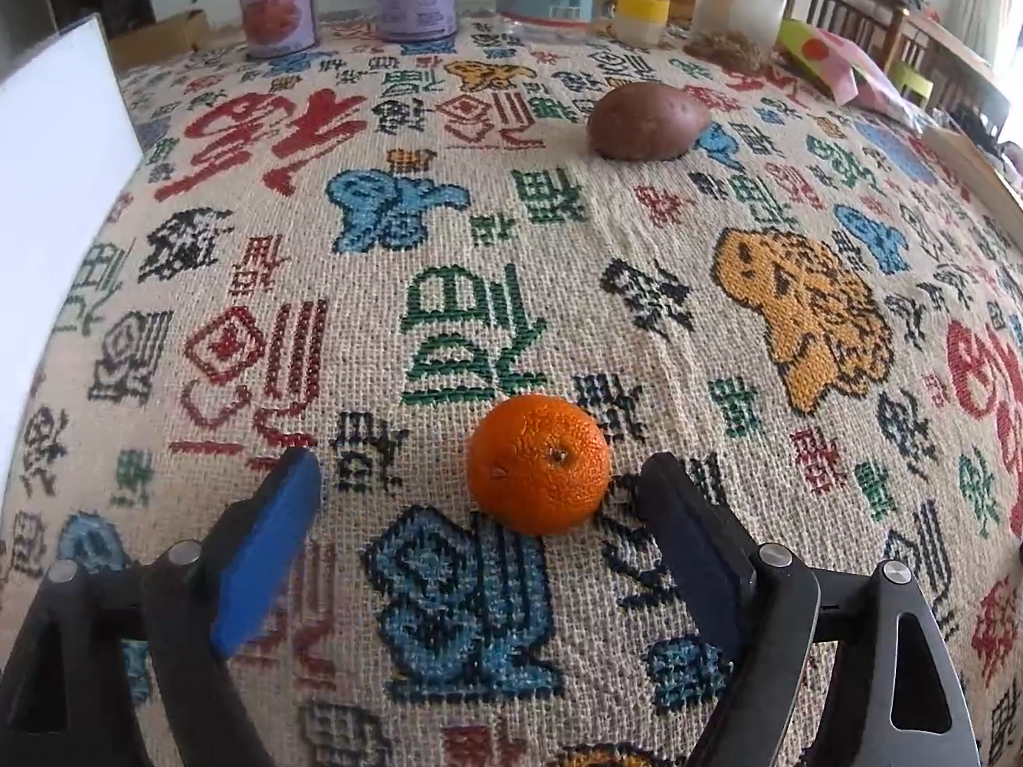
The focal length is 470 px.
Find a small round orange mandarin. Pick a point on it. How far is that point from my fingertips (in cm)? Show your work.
Where the fingertips would meet: pixel (476, 453), depth ≈ 13.1 cm
Small round orange mandarin: pixel (536, 457), depth ≈ 9.7 cm
Ahead = object depth - fingertip depth = 9.7 - 13.1 = -3.4 cm
Right of the fingertips ≈ 1.3 cm
Down from the fingertips ≈ -0.8 cm
Total distance = √(ahead² + right² + down²) = √((-3.4)² + 1.3² + (-0.8)²) = 3.7 cm
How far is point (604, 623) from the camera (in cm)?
9.4
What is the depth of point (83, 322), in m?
0.145
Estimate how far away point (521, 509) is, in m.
0.096
